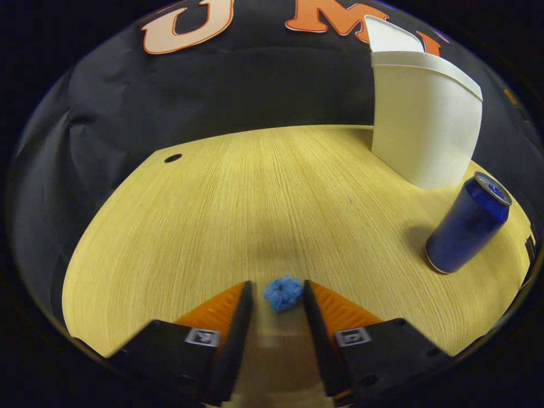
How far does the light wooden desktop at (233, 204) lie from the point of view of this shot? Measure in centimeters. ~24 centimeters
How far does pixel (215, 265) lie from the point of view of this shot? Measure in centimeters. ~17 centimeters
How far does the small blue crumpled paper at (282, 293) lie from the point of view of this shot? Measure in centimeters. ~13 centimeters
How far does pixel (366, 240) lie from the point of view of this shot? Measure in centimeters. ~17 centimeters
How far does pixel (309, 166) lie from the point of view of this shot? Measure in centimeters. ~29 centimeters
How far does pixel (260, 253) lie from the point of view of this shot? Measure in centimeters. ~17 centimeters
